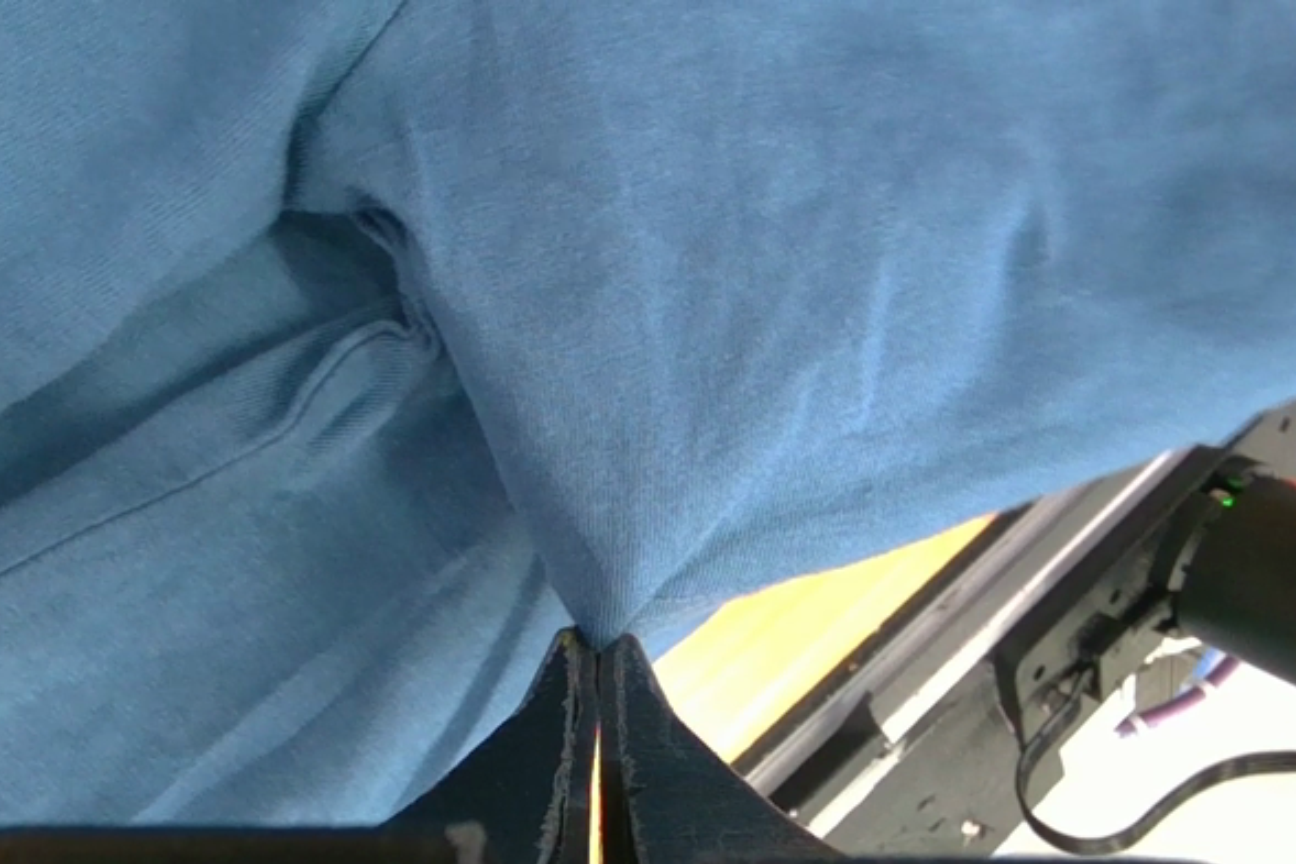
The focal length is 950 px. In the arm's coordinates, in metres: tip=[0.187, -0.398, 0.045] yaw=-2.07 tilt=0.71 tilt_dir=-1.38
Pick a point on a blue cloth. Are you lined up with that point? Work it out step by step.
Blue cloth: pixel (267, 350)
Going straight down, the gripper lands at: (530, 596)
Error right in the picture ≈ -0.037 m
Error up in the picture ≈ 0.046 m
Picture right, in the arm's axes = (cos(yaw), sin(yaw)) = (cos(-2.07), sin(-2.07)) = (-0.479, -0.878)
Picture up, in the arm's axes = (-sin(yaw), cos(yaw)) = (0.878, -0.479)
Move = error right × picture right + error up × picture up = -0.037 × (-0.479, -0.878) + 0.046 × (0.878, -0.479) = (0.058, 0.010) m
New position = tip + move = (0.187, -0.398) + (0.058, 0.010) = (0.245, -0.388) m
Length of the move = √(0.058² + 0.010²) = 0.059 m
Lined up (within 0.02 m)? 0.059 ≥ 0.02, so no
